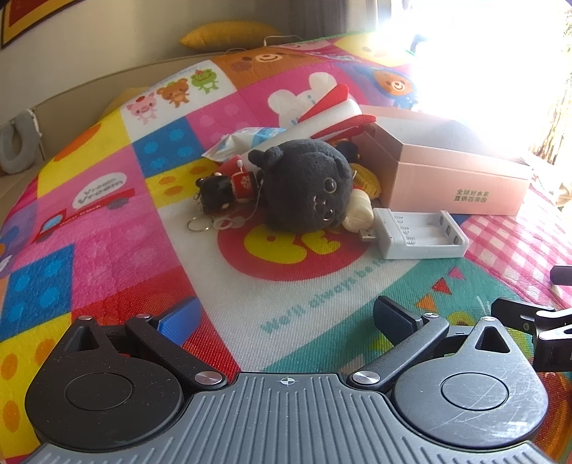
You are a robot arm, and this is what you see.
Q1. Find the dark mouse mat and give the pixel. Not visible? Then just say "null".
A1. null

Q2. What's the camera's distance to the patterned play mat at <107, 243>? (Unit: inches) No need to be exact. Not visible? Then just say "null".
A2. 8

Q3. what is distance of point <163, 221> to the camera
(Unit: inches) No need to be exact.
A3. 9

Q4. What's farther from the viewpoint: point <169, 39> or point <371, 253>?
A4. point <169, 39>

